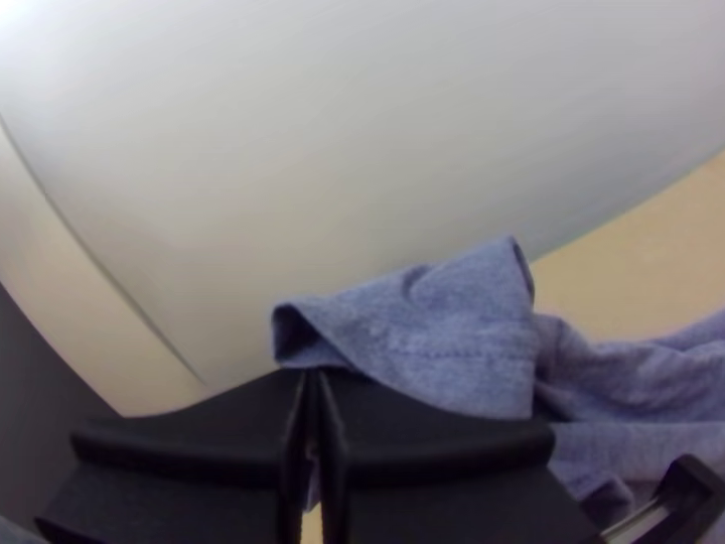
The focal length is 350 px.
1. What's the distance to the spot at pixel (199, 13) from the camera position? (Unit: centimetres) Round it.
About 32 cm from the camera.
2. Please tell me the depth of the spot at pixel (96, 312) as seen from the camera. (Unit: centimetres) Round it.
I'd say 62 cm.
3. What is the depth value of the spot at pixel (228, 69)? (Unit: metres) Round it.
I'd estimate 0.36 m.
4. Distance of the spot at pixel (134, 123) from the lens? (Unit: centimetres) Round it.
It's 40 cm away.
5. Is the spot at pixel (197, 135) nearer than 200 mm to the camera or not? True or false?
False
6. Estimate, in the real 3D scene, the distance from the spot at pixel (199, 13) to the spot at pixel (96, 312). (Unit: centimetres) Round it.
They're about 66 cm apart.
